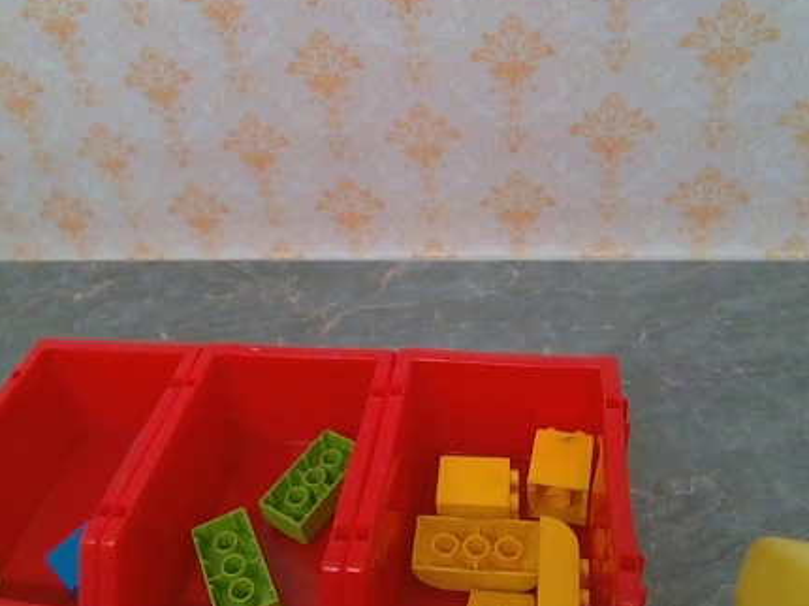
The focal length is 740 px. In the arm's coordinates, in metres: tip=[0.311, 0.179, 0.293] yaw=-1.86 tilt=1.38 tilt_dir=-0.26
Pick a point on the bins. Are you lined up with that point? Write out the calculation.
Bins: pixel (230, 362)
Going straight down, the gripper lands: below the image
Gap right in the image: about -0.118 m
Gap up in the image: about 0.278 m
Image right, in the arm's axes = (cos(yaw), sin(yaw)) = (cos(-1.86), sin(-1.86)) = (-0.285, -0.958)
Image up, in the arm's axes = (-sin(yaw), cos(yaw)) = (0.958, -0.285)
Move = gap right * image right + gap up * image up = -0.118 * (-0.285, -0.958) + 0.278 * (0.958, -0.285) = (0.300, 0.034) m
New position = tip + move = (0.311, 0.179) + (0.300, 0.034) = (0.611, 0.213) m
Length of the move = sqrt(0.300^2 + 0.034^2) = 0.302 m
Lined up (within 0.02 m)? 0.302 >= 0.02, so no
